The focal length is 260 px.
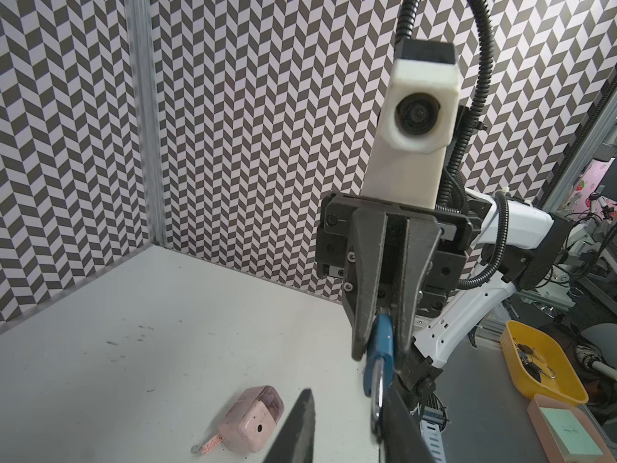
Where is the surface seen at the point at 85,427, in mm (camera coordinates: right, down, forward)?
(-326, 272, 413)

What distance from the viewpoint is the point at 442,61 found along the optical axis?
116mm

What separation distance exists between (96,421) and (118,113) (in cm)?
58.4

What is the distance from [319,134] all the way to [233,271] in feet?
1.419

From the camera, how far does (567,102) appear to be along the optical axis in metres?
0.506

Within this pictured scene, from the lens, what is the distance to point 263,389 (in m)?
0.423

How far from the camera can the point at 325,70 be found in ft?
2.010

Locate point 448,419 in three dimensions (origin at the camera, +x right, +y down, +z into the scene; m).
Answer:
(0.297, 0.375, 0.487)

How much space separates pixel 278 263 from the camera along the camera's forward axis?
2.745 feet

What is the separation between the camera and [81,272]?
67.9 cm

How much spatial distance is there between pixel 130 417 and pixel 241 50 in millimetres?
696

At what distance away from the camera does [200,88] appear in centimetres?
69.4

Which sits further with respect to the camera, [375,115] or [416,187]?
[375,115]

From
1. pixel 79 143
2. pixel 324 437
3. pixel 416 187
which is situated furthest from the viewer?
pixel 79 143

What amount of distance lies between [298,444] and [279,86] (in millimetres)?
690

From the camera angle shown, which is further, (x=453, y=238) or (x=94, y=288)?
(x=94, y=288)

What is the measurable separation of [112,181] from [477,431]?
98.3 cm

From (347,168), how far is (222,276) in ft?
1.455

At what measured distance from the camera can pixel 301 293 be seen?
0.757m

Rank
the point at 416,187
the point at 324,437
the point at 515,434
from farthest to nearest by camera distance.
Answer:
the point at 515,434 → the point at 324,437 → the point at 416,187

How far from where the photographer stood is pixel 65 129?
591 mm

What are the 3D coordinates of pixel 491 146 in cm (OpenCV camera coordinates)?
(43.7, -18.9, 57.5)

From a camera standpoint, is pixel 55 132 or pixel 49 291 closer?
pixel 55 132
